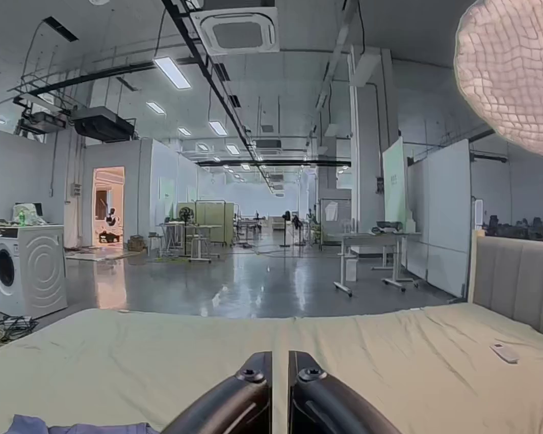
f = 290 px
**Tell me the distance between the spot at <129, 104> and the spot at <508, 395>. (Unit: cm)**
891.2 cm.

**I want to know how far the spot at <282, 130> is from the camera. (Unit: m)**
8.628 m.

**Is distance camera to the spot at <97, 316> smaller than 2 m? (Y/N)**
Y.

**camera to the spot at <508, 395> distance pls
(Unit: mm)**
476 mm.

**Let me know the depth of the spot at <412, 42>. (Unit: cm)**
566.4 cm.

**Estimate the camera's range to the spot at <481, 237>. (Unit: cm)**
120.8 cm.

